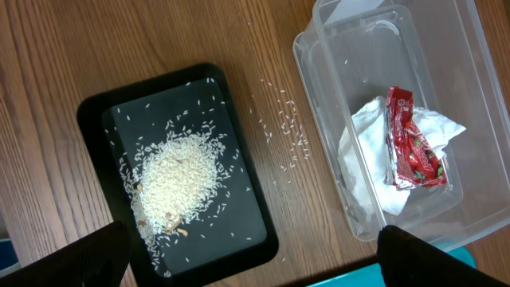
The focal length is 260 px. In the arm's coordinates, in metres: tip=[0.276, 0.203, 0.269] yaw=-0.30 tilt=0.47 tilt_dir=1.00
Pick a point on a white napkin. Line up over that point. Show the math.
White napkin: pixel (438, 127)
Where the gripper would land: (228, 167)
Gap right in the picture ≈ 0.276 m
Gap up in the picture ≈ 0.058 m
Picture right, in the arm's axes = (cos(yaw), sin(yaw)) = (cos(-0.30), sin(-0.30)) = (0.955, -0.296)
Picture up, in the arm's axes = (-sin(yaw), cos(yaw)) = (0.296, 0.955)
Move = gap right · picture right + gap up · picture up = 0.276 · (0.955, -0.296) + 0.058 · (0.296, 0.955) = (0.281, -0.026) m
New position = tip + move = (0.276, 0.203) + (0.281, -0.026) = (0.557, 0.177) m
Length of the move = √(0.281² + (-0.026)²) = 0.282 m
Lined up already (within 0.02 m)? 0.282 ≥ 0.02, so no
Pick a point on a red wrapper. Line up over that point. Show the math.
Red wrapper: pixel (415, 167)
Where the gripper would land: (228, 167)
Gap right in the picture ≈ 0.237 m
Gap up in the picture ≈ 0.005 m
Picture right, in the arm's axes = (cos(yaw), sin(yaw)) = (cos(-0.30), sin(-0.30)) = (0.955, -0.296)
Picture up, in the arm's axes = (-sin(yaw), cos(yaw)) = (0.296, 0.955)
Move = gap right · picture right + gap up · picture up = 0.237 · (0.955, -0.296) + 0.005 · (0.296, 0.955) = (0.228, -0.065) m
New position = tip + move = (0.276, 0.203) + (0.228, -0.065) = (0.504, 0.138) m
Length of the move = √(0.228² + (-0.065)²) = 0.237 m
Lined up already (within 0.02 m)? 0.237 ≥ 0.02, so no
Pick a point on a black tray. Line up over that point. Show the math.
Black tray: pixel (205, 259)
Where the gripper would land: (228, 167)
Gap right in the picture ≈ -0.031 m
Gap up in the picture ≈ -0.132 m
Picture right, in the arm's axes = (cos(yaw), sin(yaw)) = (cos(-0.30), sin(-0.30)) = (0.955, -0.296)
Picture up, in the arm's axes = (-sin(yaw), cos(yaw)) = (0.296, 0.955)
Move = gap right · picture right + gap up · picture up = -0.031 · (0.955, -0.296) + (-0.132) · (0.296, 0.955) = (-0.069, -0.117) m
New position = tip + move = (0.276, 0.203) + (-0.069, -0.117) = (0.207, 0.086) m
Length of the move = √((-0.069)² + (-0.117)²) = 0.136 m
Lined up already (within 0.02 m)? 0.136 ≥ 0.02, so no
